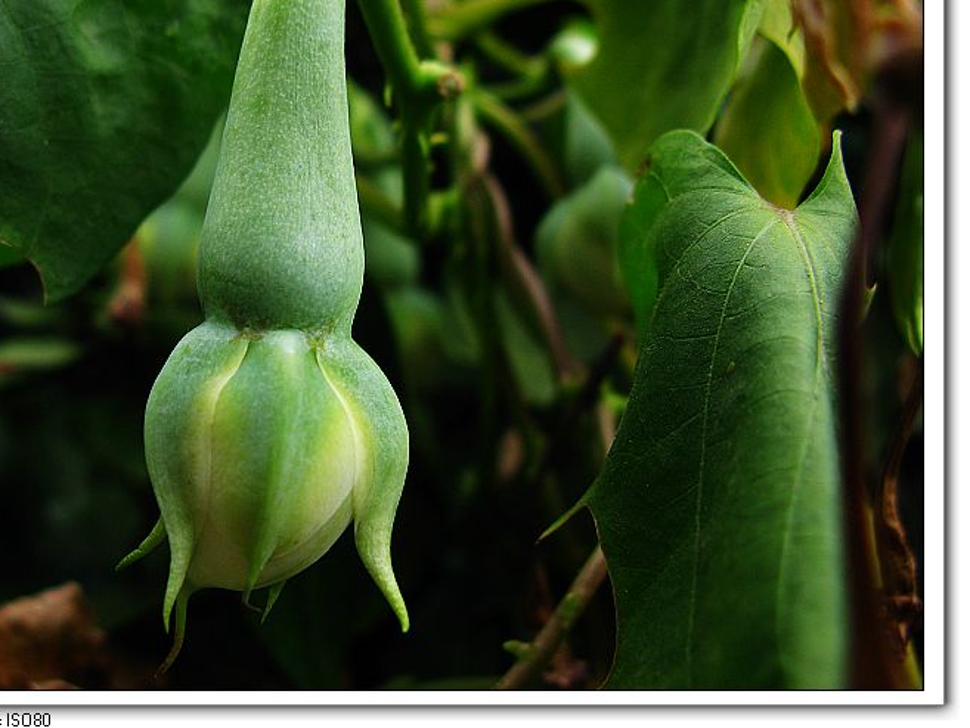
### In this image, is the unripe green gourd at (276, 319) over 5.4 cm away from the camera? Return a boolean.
True

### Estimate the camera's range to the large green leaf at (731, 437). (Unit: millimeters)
109

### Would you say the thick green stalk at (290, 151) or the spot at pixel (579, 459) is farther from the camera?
spot at pixel (579, 459)

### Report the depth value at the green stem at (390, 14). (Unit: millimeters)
126

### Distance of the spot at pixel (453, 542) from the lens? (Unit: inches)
6.7

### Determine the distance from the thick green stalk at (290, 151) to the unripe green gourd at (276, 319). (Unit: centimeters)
1.0

